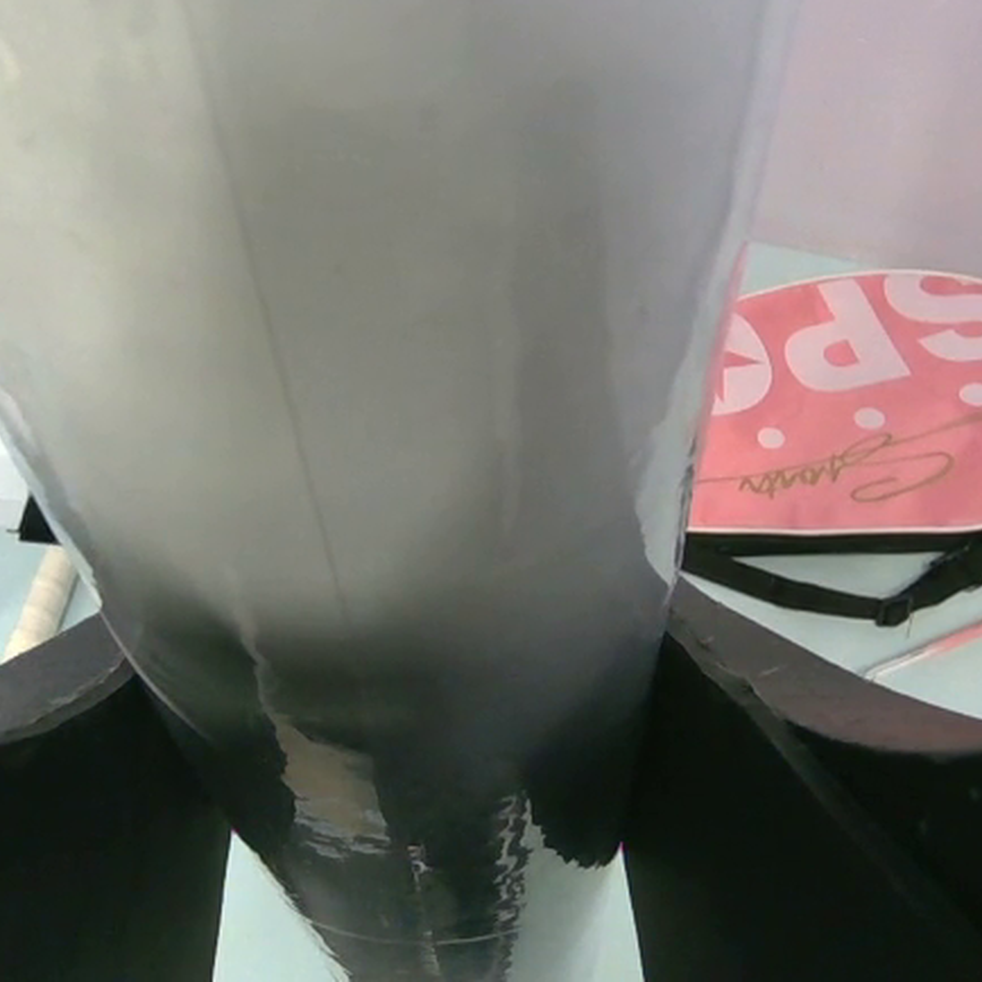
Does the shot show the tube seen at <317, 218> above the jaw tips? yes
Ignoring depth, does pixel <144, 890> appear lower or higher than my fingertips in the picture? lower
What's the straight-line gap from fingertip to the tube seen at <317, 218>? 10.4 cm
